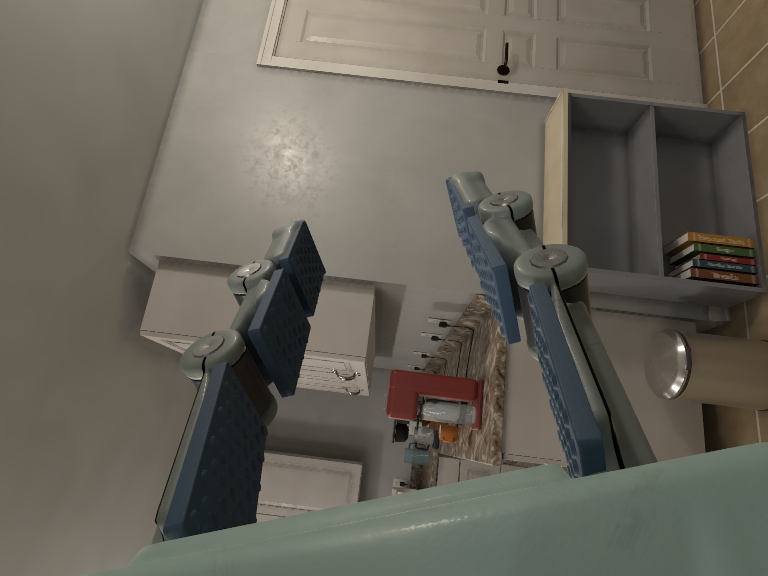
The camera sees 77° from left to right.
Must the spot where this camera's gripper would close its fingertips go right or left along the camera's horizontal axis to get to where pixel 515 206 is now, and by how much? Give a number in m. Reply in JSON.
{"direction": "right", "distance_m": 0.038}

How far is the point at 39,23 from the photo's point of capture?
4.503 ft

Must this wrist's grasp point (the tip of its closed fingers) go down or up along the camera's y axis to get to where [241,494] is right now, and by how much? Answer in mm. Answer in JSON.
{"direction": "down", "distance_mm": 56}

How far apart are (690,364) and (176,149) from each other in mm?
2166

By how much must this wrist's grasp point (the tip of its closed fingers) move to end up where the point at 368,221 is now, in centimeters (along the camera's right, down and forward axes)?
(-6.5, -26.7, 185.6)

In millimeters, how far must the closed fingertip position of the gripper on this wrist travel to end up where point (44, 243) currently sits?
1698

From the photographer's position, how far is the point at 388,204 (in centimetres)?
205.1

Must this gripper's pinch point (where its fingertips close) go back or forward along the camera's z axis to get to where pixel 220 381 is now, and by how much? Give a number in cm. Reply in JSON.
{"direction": "back", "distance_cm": 6.2}

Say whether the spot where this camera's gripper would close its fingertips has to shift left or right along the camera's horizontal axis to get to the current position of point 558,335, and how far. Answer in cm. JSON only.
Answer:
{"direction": "right", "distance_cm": 3.2}

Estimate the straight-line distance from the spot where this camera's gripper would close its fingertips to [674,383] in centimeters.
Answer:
177.2

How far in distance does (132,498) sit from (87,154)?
1.57 meters

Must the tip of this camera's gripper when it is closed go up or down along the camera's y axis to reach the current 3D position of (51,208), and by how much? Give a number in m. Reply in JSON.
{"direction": "up", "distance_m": 0.236}

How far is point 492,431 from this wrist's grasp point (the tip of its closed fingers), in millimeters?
1761

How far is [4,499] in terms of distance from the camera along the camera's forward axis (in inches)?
57.27

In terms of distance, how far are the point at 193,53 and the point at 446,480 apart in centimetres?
308.3

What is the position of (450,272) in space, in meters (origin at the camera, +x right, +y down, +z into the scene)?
(0.272, -0.063, 1.964)

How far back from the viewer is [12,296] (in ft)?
4.57

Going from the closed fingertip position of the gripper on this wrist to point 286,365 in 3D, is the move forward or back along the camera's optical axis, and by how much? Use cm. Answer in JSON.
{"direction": "back", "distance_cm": 3.8}

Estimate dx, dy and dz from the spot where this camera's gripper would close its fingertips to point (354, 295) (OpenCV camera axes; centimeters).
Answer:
(-12.1, 4.4, 180.4)

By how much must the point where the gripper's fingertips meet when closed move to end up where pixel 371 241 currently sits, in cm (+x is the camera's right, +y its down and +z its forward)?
(-5.2, -18.0, 182.9)
